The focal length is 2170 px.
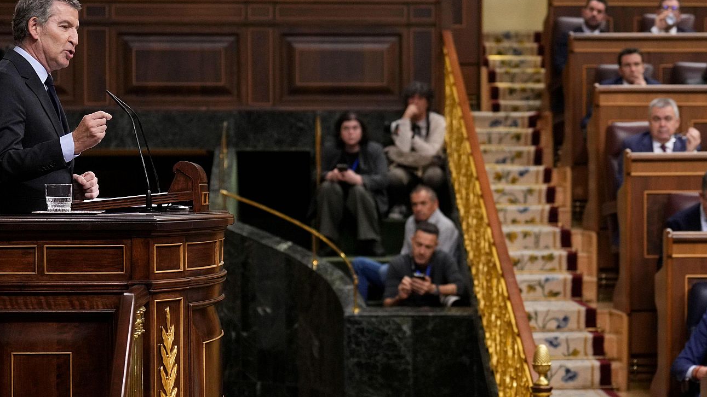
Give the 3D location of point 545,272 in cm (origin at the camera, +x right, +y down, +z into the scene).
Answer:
(99, 38, 1123)

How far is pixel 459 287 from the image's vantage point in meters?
9.83

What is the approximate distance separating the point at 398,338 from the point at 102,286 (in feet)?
16.3

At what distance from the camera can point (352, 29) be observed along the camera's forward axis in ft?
44.5

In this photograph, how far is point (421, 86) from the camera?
12.3 metres

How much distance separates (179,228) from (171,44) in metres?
8.86

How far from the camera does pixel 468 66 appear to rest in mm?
15704

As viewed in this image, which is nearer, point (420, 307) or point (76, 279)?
point (76, 279)

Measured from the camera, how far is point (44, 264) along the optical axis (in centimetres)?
454

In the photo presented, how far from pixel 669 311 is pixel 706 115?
2732 mm

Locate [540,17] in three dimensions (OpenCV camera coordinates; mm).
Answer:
(1678, -1626, 19470)

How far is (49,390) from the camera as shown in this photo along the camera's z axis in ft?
14.9

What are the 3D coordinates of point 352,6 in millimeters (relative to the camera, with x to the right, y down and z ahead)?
(-7, -1198, 13578)

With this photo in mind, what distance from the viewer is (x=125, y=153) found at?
1368cm

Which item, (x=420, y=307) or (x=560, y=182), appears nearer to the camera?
(x=420, y=307)

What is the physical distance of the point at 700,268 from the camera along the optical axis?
30.1 feet

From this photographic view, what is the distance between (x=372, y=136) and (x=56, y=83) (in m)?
1.95

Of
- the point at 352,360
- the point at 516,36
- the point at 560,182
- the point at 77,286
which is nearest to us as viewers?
the point at 77,286

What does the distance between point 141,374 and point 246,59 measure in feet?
29.6

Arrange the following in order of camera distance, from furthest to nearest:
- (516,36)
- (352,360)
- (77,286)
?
1. (516,36)
2. (352,360)
3. (77,286)

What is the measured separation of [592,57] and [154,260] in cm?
837

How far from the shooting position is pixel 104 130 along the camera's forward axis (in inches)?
184

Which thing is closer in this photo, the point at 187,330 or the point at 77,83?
the point at 187,330
